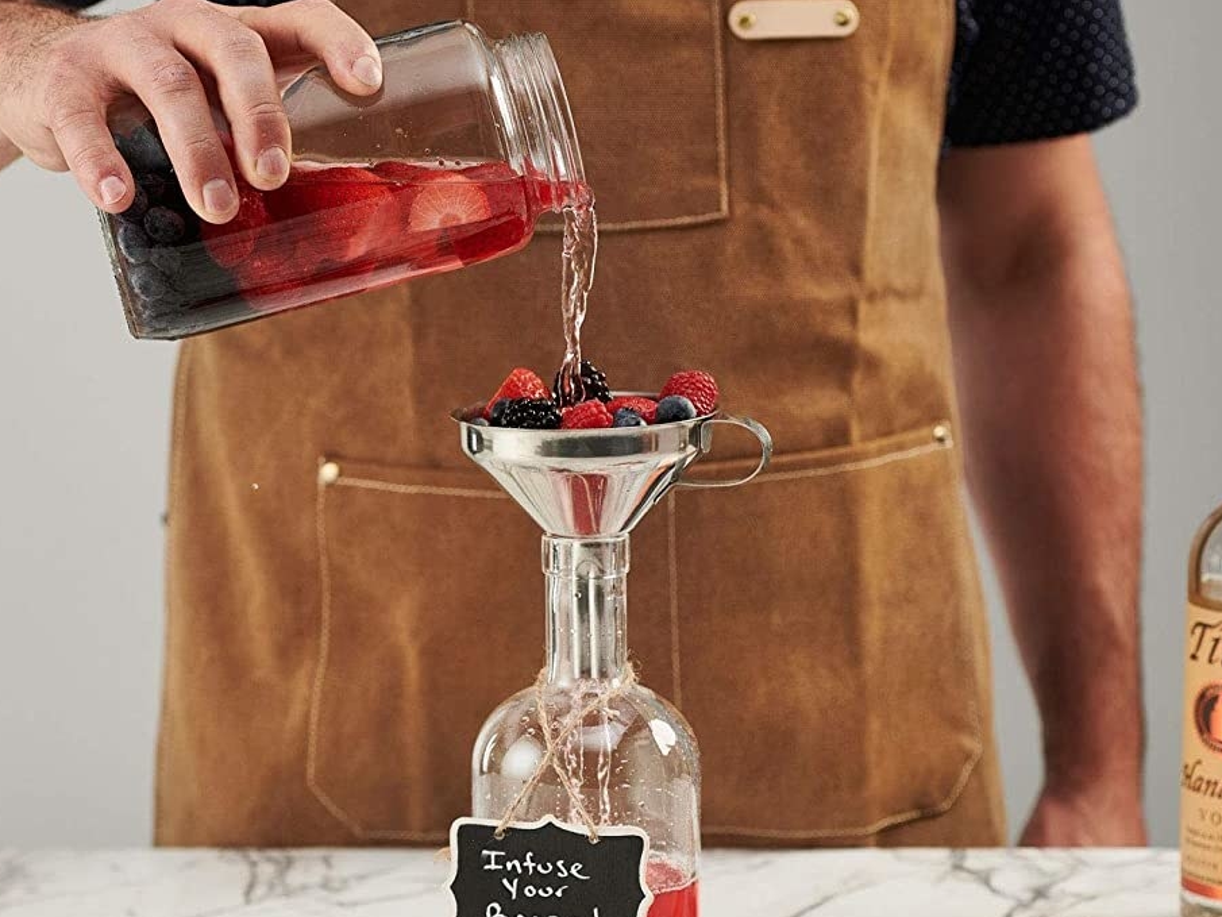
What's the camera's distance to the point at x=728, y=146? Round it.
~2.0m
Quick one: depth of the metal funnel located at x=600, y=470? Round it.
~1.4m
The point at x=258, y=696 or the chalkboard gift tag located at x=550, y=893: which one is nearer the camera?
the chalkboard gift tag located at x=550, y=893
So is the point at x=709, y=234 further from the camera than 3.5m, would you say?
no
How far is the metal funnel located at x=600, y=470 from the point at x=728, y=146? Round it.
~0.6m
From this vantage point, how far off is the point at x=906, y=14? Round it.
~2.0m
